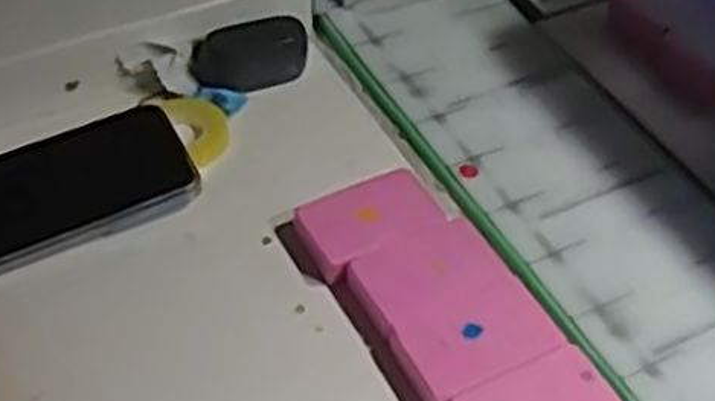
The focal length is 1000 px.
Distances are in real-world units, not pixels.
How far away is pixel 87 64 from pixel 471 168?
0.733 feet

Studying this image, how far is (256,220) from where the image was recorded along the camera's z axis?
0.517 meters

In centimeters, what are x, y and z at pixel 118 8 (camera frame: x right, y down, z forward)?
(-13.5, -10.9, 57.3)

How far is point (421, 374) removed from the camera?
0.443 meters

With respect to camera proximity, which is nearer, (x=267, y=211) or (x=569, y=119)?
(x=267, y=211)

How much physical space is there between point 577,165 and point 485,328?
137 millimetres

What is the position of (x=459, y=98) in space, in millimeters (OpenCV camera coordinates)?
(59, -59, 581)

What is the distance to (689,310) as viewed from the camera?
1.574 ft

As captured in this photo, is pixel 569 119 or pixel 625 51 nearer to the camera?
pixel 569 119

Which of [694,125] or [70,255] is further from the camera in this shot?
[694,125]

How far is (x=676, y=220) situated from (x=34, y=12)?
0.374 meters

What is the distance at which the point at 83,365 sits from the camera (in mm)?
458

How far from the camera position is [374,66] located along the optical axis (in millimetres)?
606

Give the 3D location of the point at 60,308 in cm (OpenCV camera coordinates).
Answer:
(-14.0, 5.1, 47.7)

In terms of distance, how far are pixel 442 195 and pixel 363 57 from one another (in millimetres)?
122

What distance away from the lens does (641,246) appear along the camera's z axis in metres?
0.510

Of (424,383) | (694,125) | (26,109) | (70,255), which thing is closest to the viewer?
(424,383)

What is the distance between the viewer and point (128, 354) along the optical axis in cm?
46.5

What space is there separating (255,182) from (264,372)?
0.115 m

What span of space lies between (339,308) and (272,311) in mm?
33

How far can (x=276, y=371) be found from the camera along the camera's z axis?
467 millimetres

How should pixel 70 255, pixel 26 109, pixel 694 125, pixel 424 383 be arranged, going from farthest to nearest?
1. pixel 694 125
2. pixel 26 109
3. pixel 70 255
4. pixel 424 383

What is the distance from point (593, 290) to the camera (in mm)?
488
